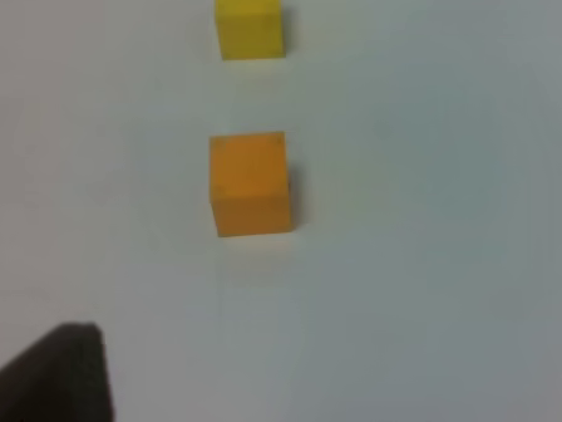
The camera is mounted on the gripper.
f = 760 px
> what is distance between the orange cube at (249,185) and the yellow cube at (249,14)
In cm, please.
~13 centimetres
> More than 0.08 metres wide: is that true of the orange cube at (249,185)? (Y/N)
N
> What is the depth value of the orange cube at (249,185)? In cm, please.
~38 centimetres
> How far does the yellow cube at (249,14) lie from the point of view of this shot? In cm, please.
~46 centimetres
